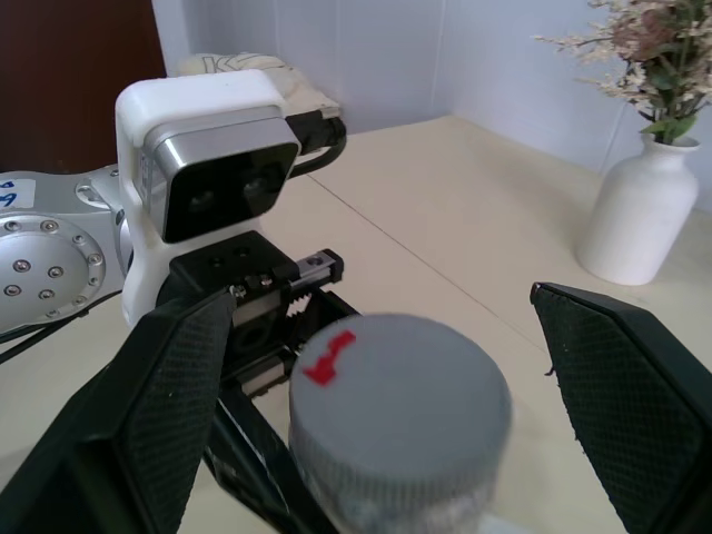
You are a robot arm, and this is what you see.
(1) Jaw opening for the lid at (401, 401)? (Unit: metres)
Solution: Best guess: 0.046 m.
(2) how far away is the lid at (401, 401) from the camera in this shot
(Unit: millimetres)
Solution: About 90 mm from the camera.
